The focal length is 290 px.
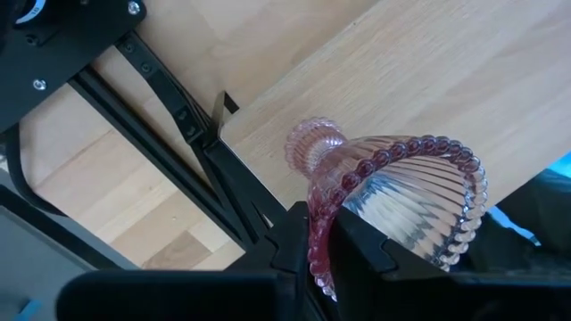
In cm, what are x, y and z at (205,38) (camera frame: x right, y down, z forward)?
(-8.2, -12.4, 28.7)

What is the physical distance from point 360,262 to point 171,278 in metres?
0.044

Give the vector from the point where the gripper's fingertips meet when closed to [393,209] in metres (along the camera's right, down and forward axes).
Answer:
(0.037, 0.002, 0.020)

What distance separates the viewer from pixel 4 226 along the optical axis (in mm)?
1139

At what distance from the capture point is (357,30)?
0.171 m

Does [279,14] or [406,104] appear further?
[279,14]

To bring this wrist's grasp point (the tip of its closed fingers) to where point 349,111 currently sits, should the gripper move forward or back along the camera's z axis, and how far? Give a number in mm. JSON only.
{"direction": "forward", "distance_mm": 79}

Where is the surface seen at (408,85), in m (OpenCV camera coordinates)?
(0.079, -0.052, 0.190)

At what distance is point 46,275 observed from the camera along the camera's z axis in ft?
4.060

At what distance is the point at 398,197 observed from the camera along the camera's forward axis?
5.01 inches

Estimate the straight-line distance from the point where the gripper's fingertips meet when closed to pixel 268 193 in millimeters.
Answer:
96

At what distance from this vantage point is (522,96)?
211 millimetres

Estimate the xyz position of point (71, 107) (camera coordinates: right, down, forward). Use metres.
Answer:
(-0.212, -0.055, 0.280)

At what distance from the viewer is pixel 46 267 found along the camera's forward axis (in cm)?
122.8

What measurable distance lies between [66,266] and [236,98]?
1.400m

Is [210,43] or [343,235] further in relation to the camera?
[210,43]

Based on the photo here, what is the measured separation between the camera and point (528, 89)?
8.27 inches

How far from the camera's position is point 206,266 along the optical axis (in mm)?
381

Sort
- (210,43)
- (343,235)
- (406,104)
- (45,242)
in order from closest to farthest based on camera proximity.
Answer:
(343,235)
(406,104)
(210,43)
(45,242)

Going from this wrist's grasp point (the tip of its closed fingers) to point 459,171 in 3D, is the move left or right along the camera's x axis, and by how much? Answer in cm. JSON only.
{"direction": "right", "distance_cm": 5.3}

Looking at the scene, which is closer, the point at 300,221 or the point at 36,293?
the point at 300,221

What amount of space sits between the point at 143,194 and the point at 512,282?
35.4cm

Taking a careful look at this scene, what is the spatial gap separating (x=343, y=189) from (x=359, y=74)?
0.118 m

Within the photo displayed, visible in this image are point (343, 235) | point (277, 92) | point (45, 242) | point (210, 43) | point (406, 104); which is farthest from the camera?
point (45, 242)

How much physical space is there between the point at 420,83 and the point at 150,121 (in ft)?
0.848

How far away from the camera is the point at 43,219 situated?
1.154 metres

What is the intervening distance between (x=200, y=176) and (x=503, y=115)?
0.289 meters
